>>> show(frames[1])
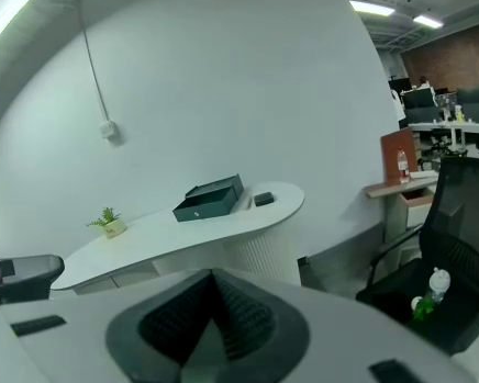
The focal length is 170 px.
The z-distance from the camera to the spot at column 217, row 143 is 89 cm.
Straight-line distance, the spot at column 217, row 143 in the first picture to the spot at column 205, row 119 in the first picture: 14 cm.
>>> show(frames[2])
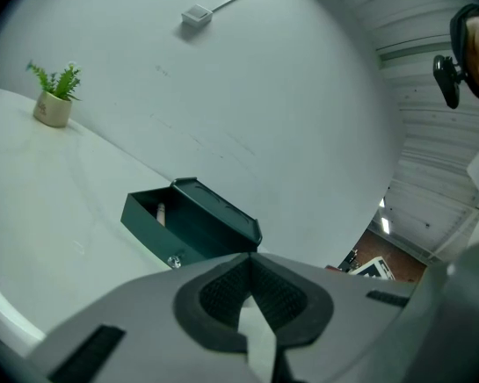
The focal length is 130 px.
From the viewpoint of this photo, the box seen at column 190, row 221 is 31 cm away.
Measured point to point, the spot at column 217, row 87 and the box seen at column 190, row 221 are 46 cm apart.
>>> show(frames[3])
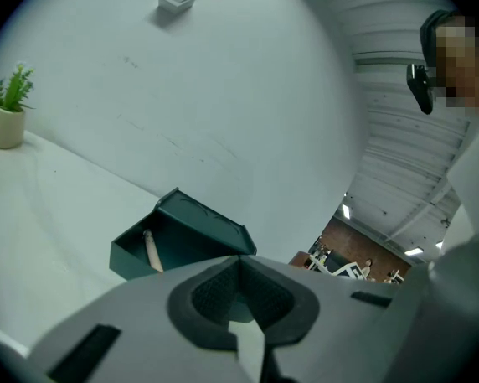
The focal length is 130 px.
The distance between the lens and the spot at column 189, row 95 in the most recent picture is 32 cm.
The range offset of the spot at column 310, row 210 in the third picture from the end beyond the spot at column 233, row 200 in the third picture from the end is 42 cm.
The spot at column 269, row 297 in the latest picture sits 7 cm from the camera.
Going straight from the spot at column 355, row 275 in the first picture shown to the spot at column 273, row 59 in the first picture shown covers 171 cm.
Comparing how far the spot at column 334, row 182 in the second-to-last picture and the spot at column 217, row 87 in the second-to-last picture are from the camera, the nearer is the spot at column 217, row 87 in the second-to-last picture.
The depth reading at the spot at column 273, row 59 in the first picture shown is 82 cm.
